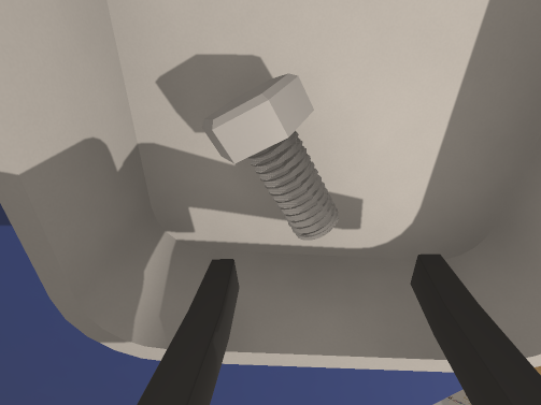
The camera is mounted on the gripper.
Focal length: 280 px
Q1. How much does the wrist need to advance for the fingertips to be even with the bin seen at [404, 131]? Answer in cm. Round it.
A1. 3 cm

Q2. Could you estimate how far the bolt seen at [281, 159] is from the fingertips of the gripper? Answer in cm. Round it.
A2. 5 cm

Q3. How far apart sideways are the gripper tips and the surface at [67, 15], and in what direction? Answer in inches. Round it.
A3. left 3 in

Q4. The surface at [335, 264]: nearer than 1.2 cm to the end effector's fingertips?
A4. no

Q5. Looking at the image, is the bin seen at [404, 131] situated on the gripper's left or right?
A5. right

